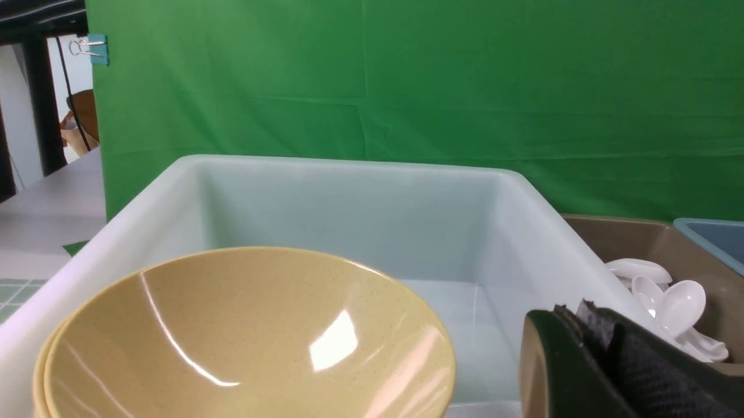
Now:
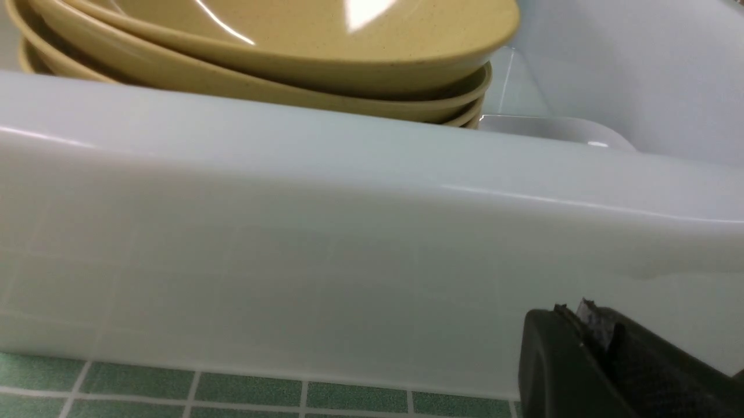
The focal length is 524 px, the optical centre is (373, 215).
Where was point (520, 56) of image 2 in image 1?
[482, 290]
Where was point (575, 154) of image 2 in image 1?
out of view
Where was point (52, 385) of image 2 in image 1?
out of view
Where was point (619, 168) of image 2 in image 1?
out of view
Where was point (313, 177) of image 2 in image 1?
out of view
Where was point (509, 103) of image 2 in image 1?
[475, 355]
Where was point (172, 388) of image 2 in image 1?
out of view
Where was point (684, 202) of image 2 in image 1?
out of view
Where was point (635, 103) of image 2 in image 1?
hidden
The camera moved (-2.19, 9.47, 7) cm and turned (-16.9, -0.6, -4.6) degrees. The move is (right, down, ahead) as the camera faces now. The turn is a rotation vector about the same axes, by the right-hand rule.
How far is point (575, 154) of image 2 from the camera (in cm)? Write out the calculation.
In image 1: out of view, so can't triangulate
Depth by eye ~ 13.9 cm
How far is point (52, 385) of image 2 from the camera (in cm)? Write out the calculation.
In image 1: out of view, so can't triangulate
Depth by eye ~ 21.8 cm
